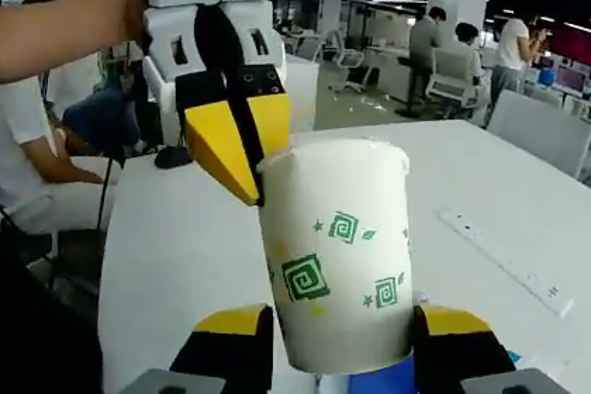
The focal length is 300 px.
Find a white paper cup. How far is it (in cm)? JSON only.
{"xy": [334, 213], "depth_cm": 9.7}
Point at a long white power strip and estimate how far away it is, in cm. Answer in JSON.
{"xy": [543, 290], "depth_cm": 38.0}
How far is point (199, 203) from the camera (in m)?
0.53
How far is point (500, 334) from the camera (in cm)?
31.5
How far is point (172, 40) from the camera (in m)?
0.13
